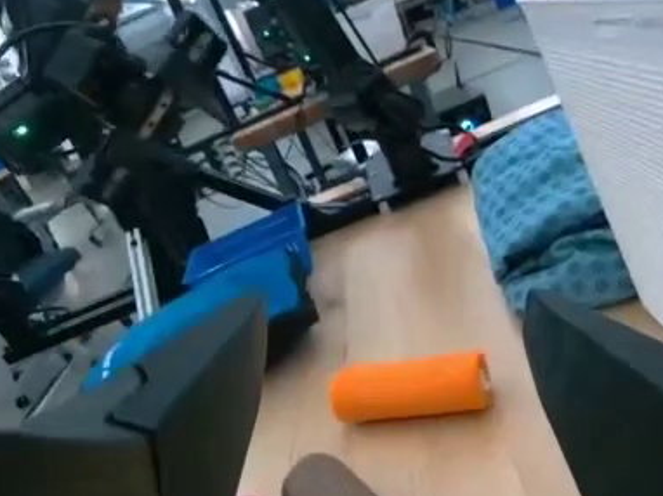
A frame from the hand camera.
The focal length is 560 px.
Is the orange cylinder @ (434,385)'s width bigger than 0.07m?
no

From the camera, how far is the orange cylinder @ (434,385)?
0.354m

Along its longest axis, how long is the orange cylinder @ (434,385)?
0.107m

